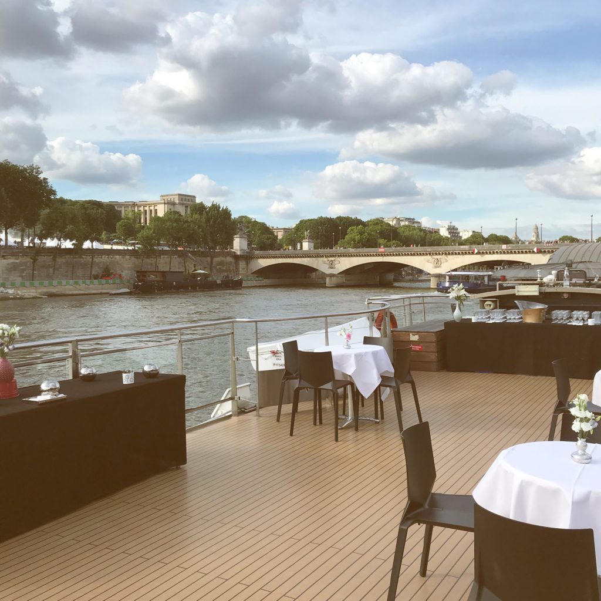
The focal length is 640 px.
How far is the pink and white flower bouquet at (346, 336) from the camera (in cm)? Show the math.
Endpoints: (345, 327), (345, 348)
True size ≈ 21.5 cm
Size in pixels = 348 − 327 = 21 px
Depth = focal length × true size ÷ size in pixels = 640 × 21.5 ÷ 21 = 655.2 cm
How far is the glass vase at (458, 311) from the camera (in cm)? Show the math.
Endpoints: (457, 301), (457, 321)
True size ≈ 30.5 cm
Size in pixels = 321 − 301 = 20 px
Depth = focal length × true size ÷ size in pixels = 640 × 30.5 ÷ 20 = 976.0 cm
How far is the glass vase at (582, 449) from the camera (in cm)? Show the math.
Endpoints: (581, 438), (582, 463)
True size ≈ 10.9 cm
Size in pixels = √((582 − 581)² + (463 − 438)²) = 25 px
Depth = focal length × true size ÷ size in pixels = 640 × 10.9 ÷ 25 = 279.0 cm
